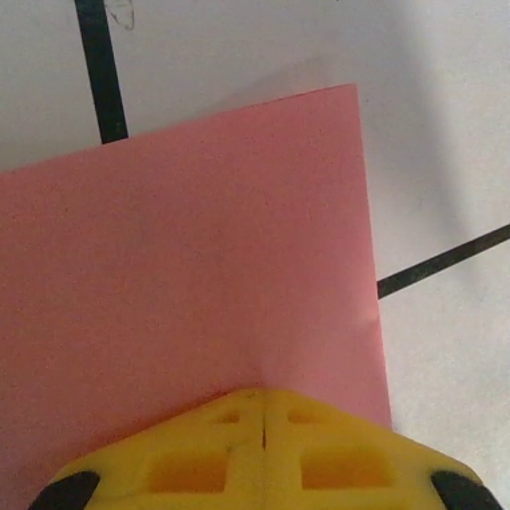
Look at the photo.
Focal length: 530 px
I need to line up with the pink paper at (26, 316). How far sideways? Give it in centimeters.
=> left 3.0 centimeters
